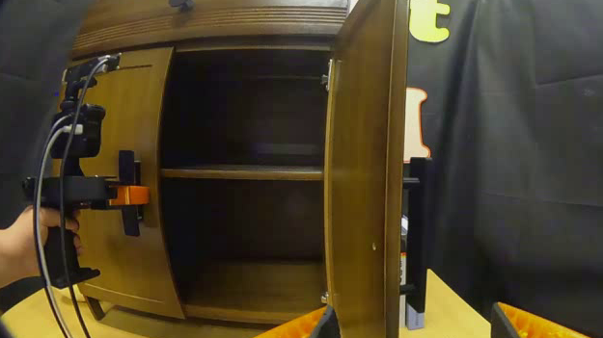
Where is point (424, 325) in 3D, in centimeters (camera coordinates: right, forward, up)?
(24.2, 56.3, -39.6)

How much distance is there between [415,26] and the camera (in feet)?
3.58

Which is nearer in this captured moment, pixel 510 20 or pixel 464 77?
pixel 510 20

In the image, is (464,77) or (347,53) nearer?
(347,53)

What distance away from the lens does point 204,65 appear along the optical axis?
1.855 ft

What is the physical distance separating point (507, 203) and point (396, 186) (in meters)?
0.80

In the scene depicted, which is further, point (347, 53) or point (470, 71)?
point (470, 71)

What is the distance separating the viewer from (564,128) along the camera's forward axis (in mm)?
580

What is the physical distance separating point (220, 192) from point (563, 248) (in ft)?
3.07

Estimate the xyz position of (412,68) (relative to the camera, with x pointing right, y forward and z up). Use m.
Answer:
(0.411, 1.103, 0.454)

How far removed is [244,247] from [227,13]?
2.193 ft

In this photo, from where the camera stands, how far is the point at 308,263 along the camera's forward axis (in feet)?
2.65

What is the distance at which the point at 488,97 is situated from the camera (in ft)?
2.90

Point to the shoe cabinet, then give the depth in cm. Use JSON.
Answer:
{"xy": [220, 16], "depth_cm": 44.7}

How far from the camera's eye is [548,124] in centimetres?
63.3

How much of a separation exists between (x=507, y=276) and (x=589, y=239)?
0.30 metres

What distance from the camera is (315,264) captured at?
31.34 inches

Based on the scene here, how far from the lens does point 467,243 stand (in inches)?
36.52
